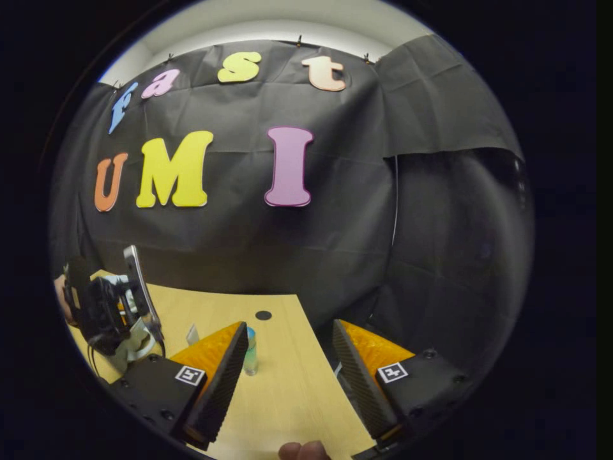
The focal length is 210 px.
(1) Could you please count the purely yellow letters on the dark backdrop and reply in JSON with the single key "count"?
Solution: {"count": 2}
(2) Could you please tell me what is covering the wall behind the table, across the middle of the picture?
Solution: It is a black cloth backdrop.
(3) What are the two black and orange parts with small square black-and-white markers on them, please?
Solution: The gripper's fingers
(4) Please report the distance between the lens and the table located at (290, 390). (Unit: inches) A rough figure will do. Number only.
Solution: 13
